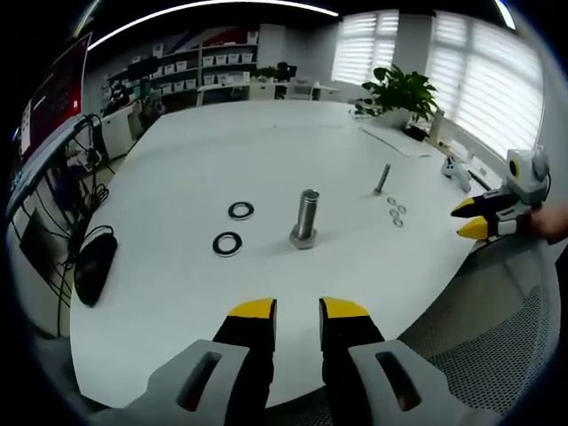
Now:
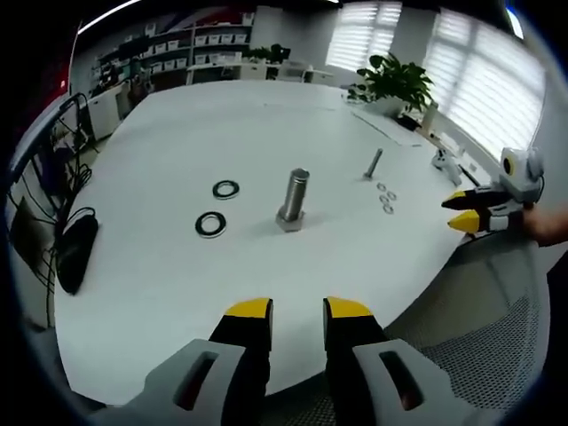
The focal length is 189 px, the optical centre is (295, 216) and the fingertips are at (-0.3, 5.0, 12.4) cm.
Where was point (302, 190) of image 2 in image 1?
[313, 209]
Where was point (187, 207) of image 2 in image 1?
[204, 228]
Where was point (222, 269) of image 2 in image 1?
[238, 286]
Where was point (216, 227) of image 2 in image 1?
[233, 246]
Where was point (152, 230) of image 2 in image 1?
[170, 249]
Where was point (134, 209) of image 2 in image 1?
[152, 229]
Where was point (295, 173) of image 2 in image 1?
[306, 194]
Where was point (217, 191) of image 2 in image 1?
[233, 212]
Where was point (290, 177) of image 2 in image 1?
[301, 198]
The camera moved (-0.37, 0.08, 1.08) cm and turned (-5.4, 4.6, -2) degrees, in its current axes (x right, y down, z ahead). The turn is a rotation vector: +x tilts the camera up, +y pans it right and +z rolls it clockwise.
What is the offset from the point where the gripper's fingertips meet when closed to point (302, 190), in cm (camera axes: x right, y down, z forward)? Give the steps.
Match in image 1: (313, 209)
Lens distortion: small
Without the rotation = (313, 209) rotated by (5.4, -4.6, 2) degrees = (298, 191)
Shift in x = 298 − 302 = -4 px, too small to triangulate
Depth ≈ 17.6 cm
Right of the camera = (x − centre x) × depth ÷ focal length = (302 − 295) × 17.6 ÷ 189 = 0.7 cm
Down from the camera = (y − centre y) × depth ÷ focal length = (190 − 216) × 17.6 ÷ 189 = -2.4 cm
Offset = (right, down, depth) − fingertips = (0.7, -2.4, 17.6) − (-0.3, 5.0, 12.4) = (1.0, -7.4, 5.2) cm
Between the fingers? no
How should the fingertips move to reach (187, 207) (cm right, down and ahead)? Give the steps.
Match in image 1: (204, 228)
Lens distortion: too large to triangulate
Depth ≈ 20.4 cm
Right of the camera ≈ -13.2 cm
Down from the camera ≈ -1.1 cm
Offset = (right, down, depth) − fingertips = (-13.2, -1.1, 20.4) − (-0.3, 5.0, 12.4) = (-12.9, -6.1, 8.0) cm
Between the fingers? no
